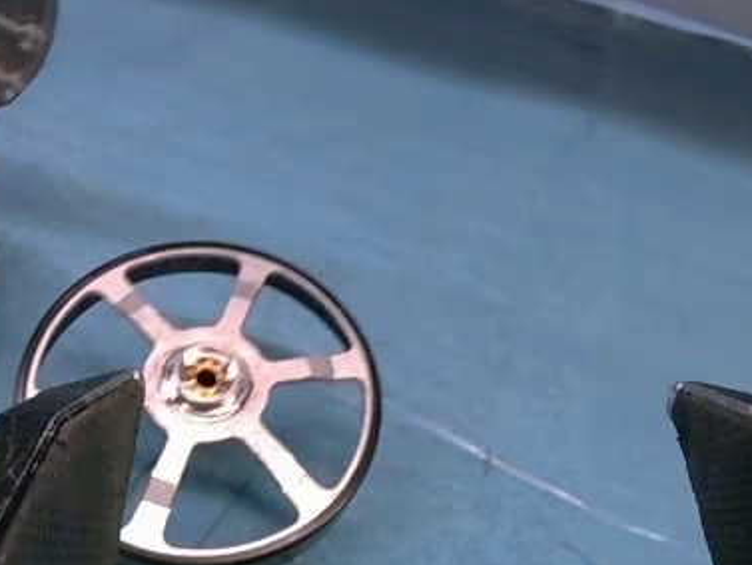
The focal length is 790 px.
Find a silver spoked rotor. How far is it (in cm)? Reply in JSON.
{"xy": [208, 378], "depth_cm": 18.4}
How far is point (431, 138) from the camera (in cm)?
36.1
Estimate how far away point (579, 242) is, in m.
0.318
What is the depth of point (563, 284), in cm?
29.3
